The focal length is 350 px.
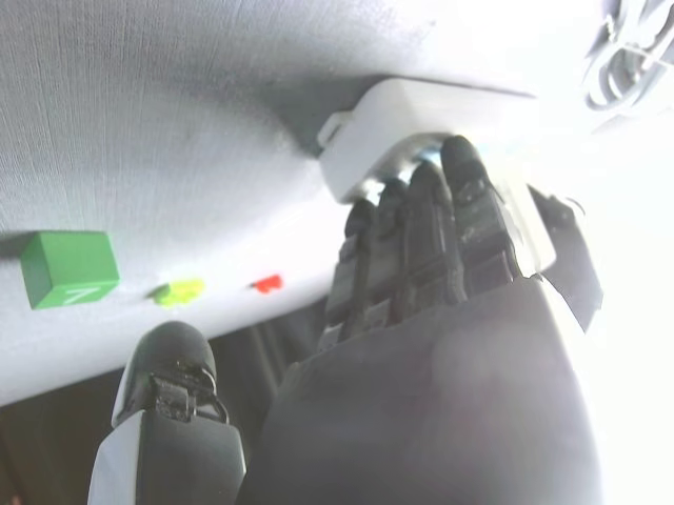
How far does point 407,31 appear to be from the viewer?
0.454 feet

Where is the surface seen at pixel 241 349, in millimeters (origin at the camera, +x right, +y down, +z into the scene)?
(-312, 213, 910)

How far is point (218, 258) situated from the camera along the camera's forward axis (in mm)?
311

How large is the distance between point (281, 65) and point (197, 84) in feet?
0.102

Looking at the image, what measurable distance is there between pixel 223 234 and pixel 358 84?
0.156 meters

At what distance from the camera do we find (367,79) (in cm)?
15.7

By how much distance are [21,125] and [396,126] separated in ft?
0.433

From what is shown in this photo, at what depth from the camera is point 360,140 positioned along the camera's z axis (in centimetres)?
16.7

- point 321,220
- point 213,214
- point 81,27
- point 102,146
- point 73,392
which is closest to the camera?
point 81,27

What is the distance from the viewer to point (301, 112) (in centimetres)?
16.0

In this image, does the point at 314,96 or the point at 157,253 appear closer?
the point at 314,96

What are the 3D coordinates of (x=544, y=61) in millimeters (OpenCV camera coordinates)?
(110, -124, 205)

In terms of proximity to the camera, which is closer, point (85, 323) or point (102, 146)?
point (102, 146)

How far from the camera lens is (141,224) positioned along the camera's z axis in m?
0.198

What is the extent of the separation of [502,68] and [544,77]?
0.050 metres

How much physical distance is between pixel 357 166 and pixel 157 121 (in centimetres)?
8.5

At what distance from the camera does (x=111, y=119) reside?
12.0 centimetres

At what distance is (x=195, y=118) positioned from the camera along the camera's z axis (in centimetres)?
13.6

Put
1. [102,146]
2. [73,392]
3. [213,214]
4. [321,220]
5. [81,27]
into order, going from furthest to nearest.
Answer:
[73,392] > [321,220] > [213,214] > [102,146] > [81,27]

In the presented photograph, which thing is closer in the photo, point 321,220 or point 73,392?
point 321,220

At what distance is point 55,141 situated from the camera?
117mm

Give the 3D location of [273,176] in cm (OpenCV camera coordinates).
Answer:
(-5.2, -5.5, 20.6)

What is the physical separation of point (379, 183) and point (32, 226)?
16.1cm
